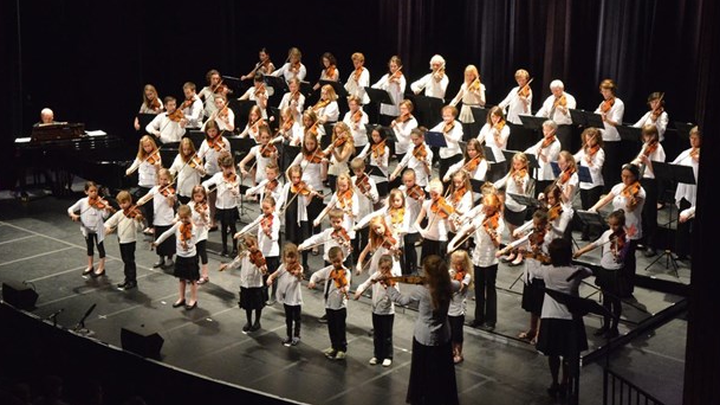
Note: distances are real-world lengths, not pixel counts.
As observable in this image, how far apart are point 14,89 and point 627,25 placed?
9742 mm

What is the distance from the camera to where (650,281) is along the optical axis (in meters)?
12.6

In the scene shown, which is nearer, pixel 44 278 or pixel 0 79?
pixel 44 278

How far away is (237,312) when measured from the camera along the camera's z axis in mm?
12626

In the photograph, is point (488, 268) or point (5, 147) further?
point (5, 147)

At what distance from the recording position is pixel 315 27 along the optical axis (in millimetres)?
19704

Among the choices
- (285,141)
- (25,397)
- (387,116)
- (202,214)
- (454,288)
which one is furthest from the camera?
(387,116)

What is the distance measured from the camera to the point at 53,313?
12705 millimetres

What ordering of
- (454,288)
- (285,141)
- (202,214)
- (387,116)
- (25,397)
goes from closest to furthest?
(25,397), (454,288), (202,214), (285,141), (387,116)

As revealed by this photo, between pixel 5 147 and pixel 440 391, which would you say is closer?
pixel 440 391

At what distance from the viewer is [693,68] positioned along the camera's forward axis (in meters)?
14.4

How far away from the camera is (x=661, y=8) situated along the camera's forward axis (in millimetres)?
14623

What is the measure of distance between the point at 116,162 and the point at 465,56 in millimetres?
5604

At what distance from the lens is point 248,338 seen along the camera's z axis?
11923 mm

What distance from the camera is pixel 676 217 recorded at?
1359cm

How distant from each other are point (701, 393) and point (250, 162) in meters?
9.77

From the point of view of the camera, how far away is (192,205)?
1284cm

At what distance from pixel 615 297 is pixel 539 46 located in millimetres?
6444

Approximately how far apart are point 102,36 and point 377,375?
10.5 metres

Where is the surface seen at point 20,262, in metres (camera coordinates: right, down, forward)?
(-4.36, 0.77, 14.39)

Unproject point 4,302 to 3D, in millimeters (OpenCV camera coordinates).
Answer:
(-3895, 1093, 12260)

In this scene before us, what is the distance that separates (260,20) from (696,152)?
9605 mm

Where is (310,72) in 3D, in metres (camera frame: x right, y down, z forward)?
(-0.88, -2.30, 19.89)
